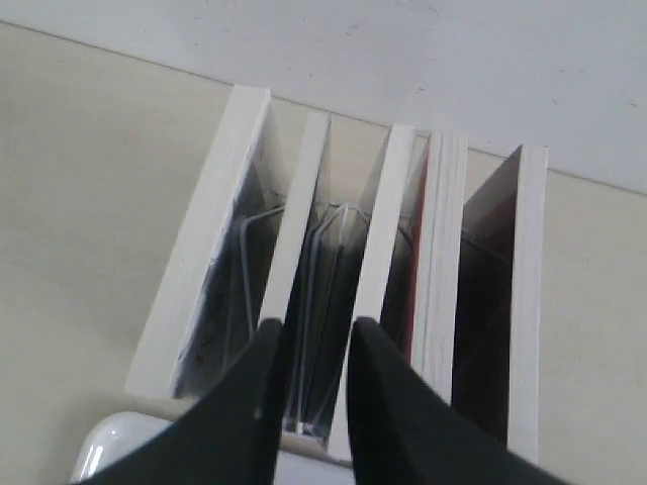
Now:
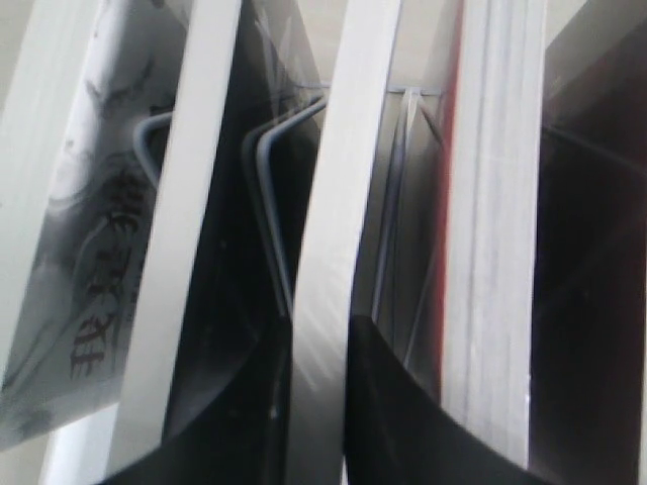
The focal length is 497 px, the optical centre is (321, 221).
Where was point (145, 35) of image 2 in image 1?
[253, 174]
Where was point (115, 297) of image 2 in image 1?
[215, 323]
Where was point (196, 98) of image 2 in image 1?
[295, 212]
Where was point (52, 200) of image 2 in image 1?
[211, 258]
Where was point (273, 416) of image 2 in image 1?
on the gripper
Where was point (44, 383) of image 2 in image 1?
[189, 363]
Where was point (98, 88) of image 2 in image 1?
[236, 202]
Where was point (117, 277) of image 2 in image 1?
[218, 310]
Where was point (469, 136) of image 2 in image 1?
[431, 243]
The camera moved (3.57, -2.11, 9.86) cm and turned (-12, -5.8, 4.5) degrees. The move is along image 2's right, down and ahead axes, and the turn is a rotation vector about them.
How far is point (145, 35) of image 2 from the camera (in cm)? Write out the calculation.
Match in image 1: (253, 174)
Lens distortion: small
Corrected for the turn = (253, 174) rotated by (12, 5.8, -4.5) degrees = (294, 70)
Disparity in x = 294 − 145 = 149 px
Pixels from centre = 294 − 321 = -27 px
Depth = (focal length × move right − pixels from centre × move ahead) ÷ disparity = (497 × 3.57 − (-27) × 9.86) ÷ 149 = (1774.29 − (-266.22)) ÷ 149 = 2040.51 ÷ 149 = 13.7 cm
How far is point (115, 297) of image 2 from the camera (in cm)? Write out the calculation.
Match in image 1: (215, 323)
Lens distortion: small
Corrected for the turn = (215, 323) rotated by (12, 5.8, -4.5) degrees = (272, 223)
Disparity in x = 272 − 115 = 157 px
Pixels from centre = 272 − 321 = -49 px
Depth = (focal length × move right − pixels from centre × move ahead) ÷ disparity = (497 × 3.57 − (-49) × 9.86) ÷ 157 = (1774.29 − (-483.14)) ÷ 157 = 2257.43 ÷ 157 = 14.4 cm
